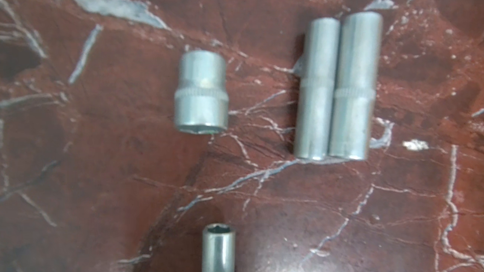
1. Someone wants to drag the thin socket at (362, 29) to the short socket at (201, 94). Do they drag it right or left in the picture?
left
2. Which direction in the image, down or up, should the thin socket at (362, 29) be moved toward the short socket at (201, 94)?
down
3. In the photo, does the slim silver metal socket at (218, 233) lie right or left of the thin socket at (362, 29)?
left
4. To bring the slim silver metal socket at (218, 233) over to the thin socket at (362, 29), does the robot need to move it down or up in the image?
up
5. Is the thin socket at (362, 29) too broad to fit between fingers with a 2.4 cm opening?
no
